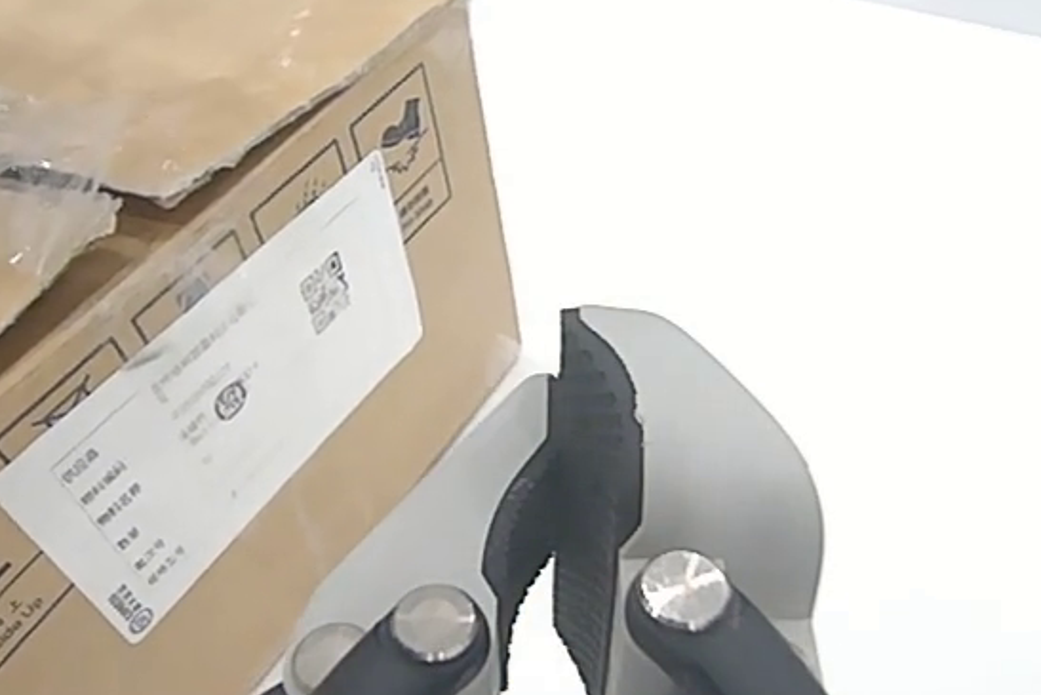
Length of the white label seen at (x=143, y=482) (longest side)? 12.7 centimeters.
